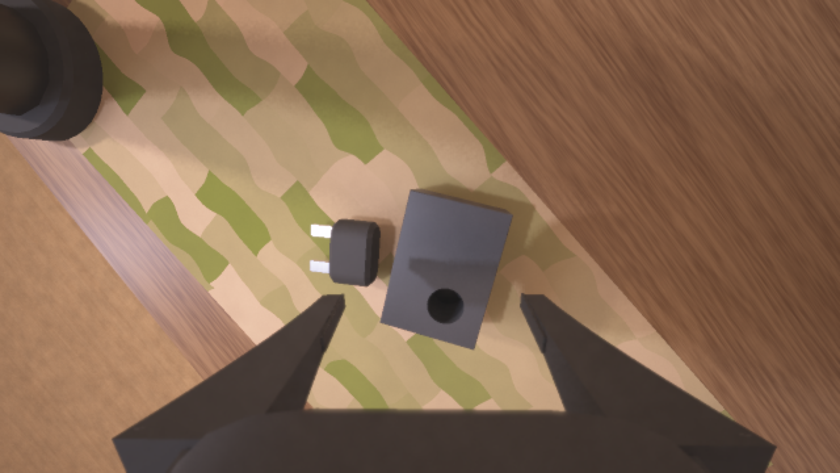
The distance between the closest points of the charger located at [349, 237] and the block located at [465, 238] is 13 millimeters.
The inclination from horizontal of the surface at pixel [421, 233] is 0 degrees.
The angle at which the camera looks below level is 78 degrees.
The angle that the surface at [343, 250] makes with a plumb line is 90 degrees.
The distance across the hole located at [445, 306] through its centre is 19 millimeters.
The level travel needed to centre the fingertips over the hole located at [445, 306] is 20 millimeters.
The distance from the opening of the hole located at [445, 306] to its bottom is 30 millimeters.
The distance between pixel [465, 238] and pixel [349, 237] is 66 millimeters.
